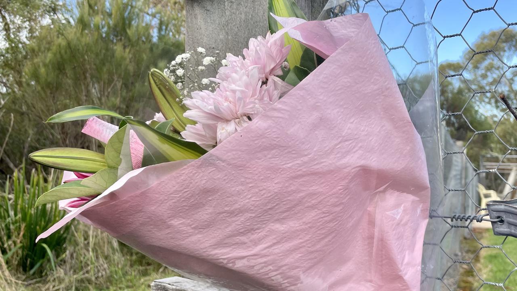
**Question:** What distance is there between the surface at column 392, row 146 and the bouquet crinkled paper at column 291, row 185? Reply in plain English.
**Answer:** A straight line from the surface at column 392, row 146 to the bouquet crinkled paper at column 291, row 185 would be 11.4 centimeters long.

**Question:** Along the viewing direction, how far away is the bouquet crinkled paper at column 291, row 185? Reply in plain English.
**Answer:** Looking through the camera, the bouquet crinkled paper at column 291, row 185 is about 53.9 centimeters away.

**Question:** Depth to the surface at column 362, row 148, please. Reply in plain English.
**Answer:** Looking through the camera, the surface at column 362, row 148 is about 56.0 centimeters away.

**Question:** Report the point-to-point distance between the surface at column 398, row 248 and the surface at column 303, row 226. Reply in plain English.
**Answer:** The surface at column 303, row 226 lies at a distance from the surface at column 398, row 248 of about 10.3 centimeters.

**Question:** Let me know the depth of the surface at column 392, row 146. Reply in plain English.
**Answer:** The distance between the camera and the surface at column 392, row 146 comes out to 57.6 centimeters.

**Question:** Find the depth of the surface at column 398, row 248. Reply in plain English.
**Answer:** The surface at column 398, row 248 is at a depth of 58.3 centimeters.

